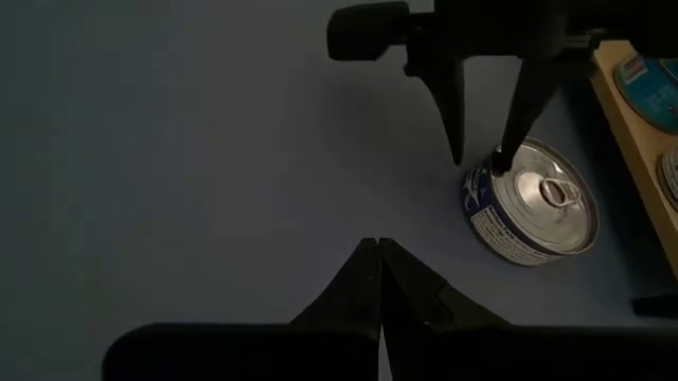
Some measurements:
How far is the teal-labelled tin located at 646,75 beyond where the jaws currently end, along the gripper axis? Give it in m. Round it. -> Estimated 0.19 m.
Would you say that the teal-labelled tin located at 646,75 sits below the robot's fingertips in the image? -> No.
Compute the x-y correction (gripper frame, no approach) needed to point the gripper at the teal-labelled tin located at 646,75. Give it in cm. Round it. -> Aligning the claw with the teal-labelled tin located at 646,75 in the gripper frame takes 23 cm right and 5 cm up.
